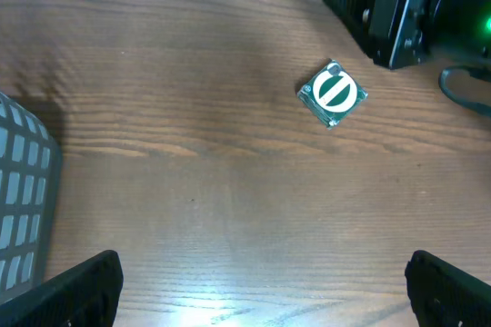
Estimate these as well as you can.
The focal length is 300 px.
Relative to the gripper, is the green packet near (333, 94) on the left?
nope

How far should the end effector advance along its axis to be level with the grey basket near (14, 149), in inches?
6.2 in

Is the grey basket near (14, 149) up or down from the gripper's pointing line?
down

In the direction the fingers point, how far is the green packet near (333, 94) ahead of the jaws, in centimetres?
30.0 cm

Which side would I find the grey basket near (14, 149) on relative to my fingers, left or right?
left

